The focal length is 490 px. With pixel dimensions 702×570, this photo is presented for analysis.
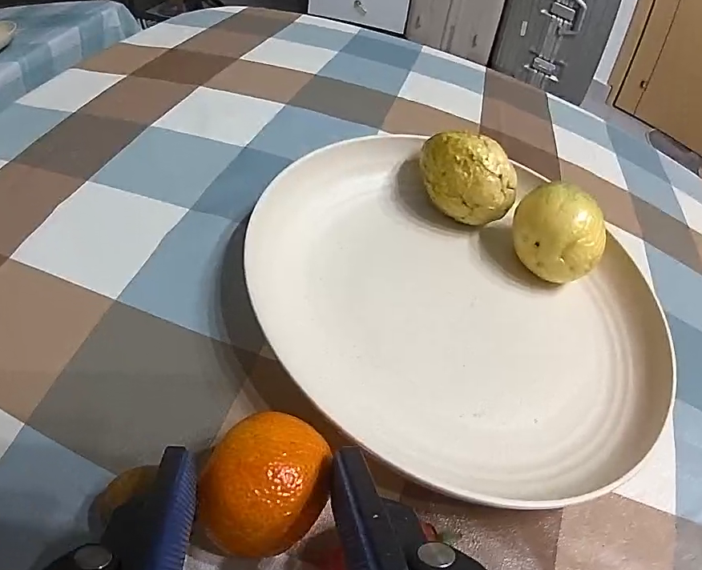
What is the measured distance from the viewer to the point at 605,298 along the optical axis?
0.765 feet

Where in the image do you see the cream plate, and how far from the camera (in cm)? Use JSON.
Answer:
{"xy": [439, 368], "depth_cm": 18.9}

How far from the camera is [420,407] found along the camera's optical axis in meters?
0.176

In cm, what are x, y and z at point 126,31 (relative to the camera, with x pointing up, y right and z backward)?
(49.3, -39.1, -76.7)

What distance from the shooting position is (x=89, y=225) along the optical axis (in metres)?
0.212

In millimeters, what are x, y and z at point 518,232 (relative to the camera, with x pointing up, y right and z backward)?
(26, 80, -225)

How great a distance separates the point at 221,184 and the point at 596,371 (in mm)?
206

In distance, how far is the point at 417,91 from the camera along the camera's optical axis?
0.373m

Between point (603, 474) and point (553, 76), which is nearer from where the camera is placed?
point (603, 474)

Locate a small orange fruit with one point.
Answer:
[131, 488]

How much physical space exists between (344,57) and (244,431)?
369 mm

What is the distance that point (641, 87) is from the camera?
1.793 m

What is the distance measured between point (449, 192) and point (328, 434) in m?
0.128

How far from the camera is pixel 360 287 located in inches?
8.24

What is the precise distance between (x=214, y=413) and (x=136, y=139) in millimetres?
188

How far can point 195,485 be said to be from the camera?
11.0 cm

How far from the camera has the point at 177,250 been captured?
21.0 centimetres

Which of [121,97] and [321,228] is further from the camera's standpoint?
[121,97]

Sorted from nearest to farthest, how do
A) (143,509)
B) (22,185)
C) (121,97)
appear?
(143,509), (22,185), (121,97)

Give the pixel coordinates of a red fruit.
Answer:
[331, 564]
